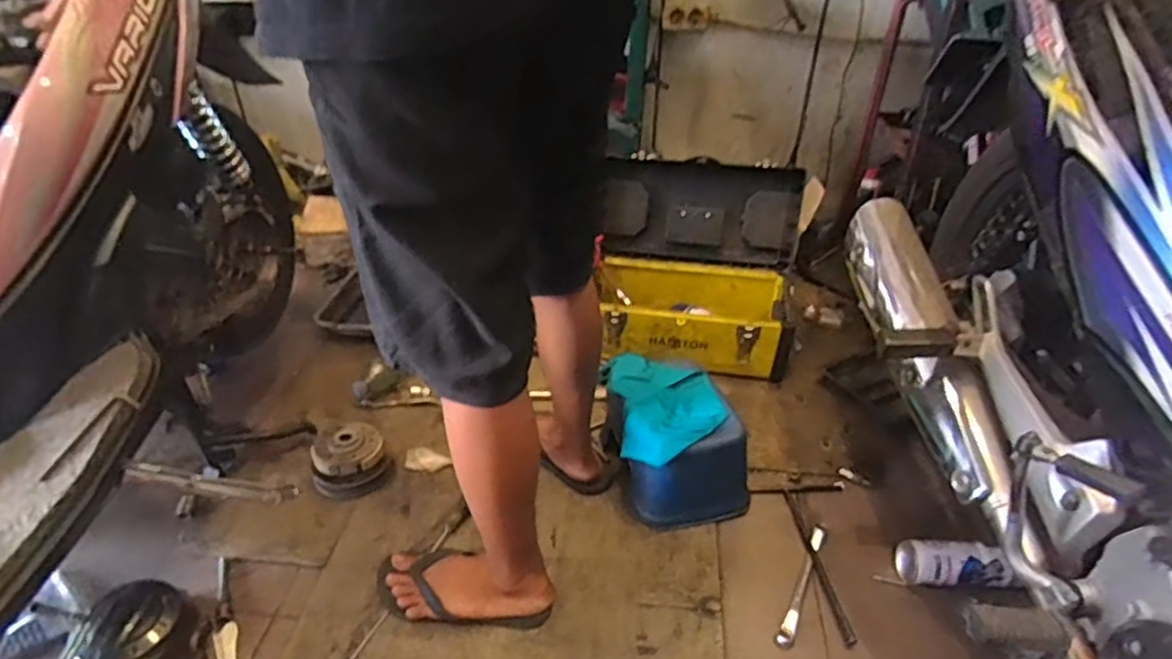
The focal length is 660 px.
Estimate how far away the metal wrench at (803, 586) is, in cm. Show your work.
Opposite edges: (821, 526), (781, 648)
True size across the view: about 20.0 cm
Size in pixels = sqrt((821 - 781)^2 + (648 - 526)^2) = 128 px
Depth = focal length * true size / size in pixels = 660 * 20.0 / 128 = 103.1 cm
